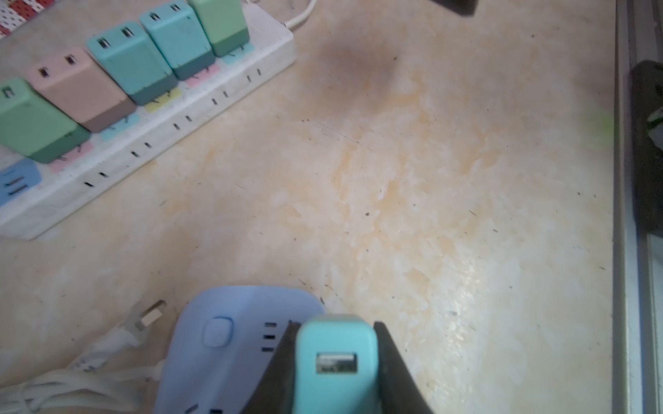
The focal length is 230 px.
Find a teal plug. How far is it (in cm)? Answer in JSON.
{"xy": [336, 362], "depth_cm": 6.7}
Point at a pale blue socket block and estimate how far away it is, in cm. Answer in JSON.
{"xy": [222, 358], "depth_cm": 13.9}
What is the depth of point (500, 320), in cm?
17.2
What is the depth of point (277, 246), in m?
0.194
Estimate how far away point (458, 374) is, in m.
0.160
